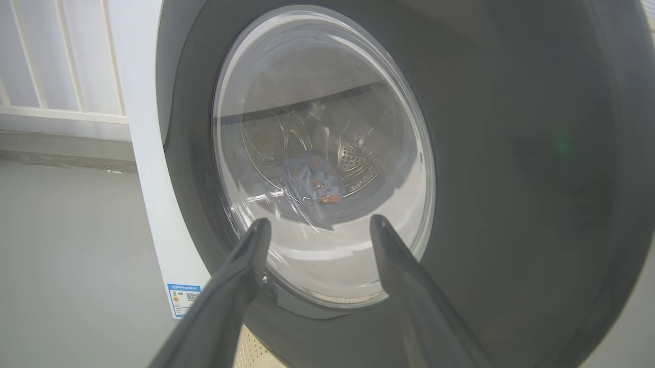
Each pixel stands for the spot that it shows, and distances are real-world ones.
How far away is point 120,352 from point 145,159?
428mm

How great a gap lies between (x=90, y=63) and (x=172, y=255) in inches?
41.99

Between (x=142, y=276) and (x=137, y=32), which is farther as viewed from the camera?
(x=142, y=276)

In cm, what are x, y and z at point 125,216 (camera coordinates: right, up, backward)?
(-73.8, -7.4, -88.3)

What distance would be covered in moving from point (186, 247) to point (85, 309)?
0.369 meters

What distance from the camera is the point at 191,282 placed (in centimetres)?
51.2

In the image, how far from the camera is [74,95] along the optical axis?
3.334ft

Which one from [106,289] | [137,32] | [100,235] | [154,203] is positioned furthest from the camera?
[100,235]

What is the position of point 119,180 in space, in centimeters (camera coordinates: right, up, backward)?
(-90.8, 7.1, -105.2)

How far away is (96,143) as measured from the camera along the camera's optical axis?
116.7 cm

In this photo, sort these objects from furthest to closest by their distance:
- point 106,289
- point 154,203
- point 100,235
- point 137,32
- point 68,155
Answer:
1. point 68,155
2. point 100,235
3. point 106,289
4. point 154,203
5. point 137,32

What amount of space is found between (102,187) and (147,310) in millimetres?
709

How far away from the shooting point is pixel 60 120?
1108 mm

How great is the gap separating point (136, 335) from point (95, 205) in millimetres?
649

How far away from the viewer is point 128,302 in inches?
23.73

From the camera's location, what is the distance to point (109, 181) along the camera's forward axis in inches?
40.72

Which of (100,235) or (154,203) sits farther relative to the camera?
(100,235)

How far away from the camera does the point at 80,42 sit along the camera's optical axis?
3.022 ft

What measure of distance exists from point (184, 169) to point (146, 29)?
0.187m

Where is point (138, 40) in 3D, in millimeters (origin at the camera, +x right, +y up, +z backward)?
(-250, 206, -313)

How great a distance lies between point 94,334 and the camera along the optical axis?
52.0cm

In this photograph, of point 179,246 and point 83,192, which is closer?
point 179,246

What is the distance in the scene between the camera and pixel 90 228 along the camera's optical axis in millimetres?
809
